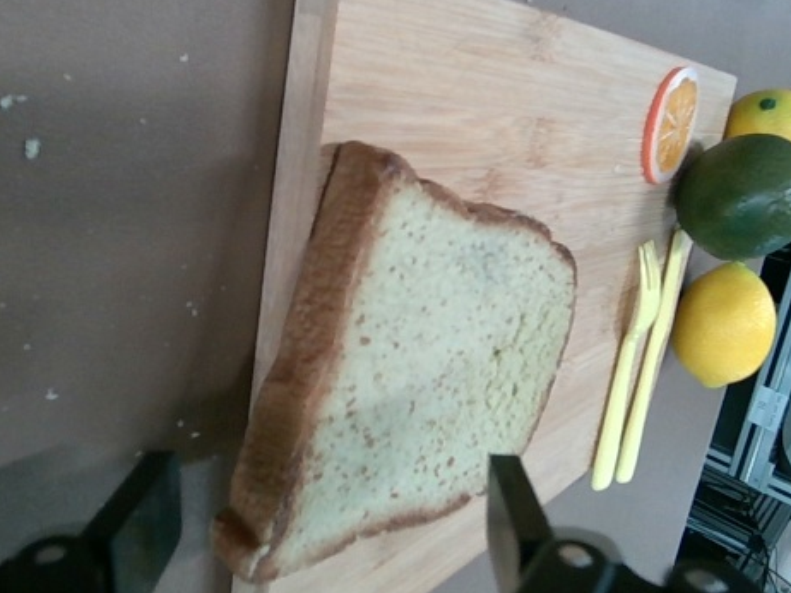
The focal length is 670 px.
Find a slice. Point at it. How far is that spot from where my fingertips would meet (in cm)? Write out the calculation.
Where the fingertips would meet: pixel (339, 480), depth: about 16.4 cm
Slice: pixel (673, 112), depth: about 32.1 cm
Forward = object depth - fingertip depth = 32.1 - 16.4 = 15.7 cm
Right of the fingertips: about 15.3 cm
Down from the fingertips: about -12.2 cm
Distance = sqrt(forward^2 + right^2 + down^2) = sqrt(15.7^2 + 15.3^2 + (-12.2)^2) = 25.1 cm
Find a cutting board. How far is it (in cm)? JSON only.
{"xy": [512, 103], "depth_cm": 22.7}
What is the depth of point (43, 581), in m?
0.103
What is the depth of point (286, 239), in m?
0.178
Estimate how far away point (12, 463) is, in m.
0.147
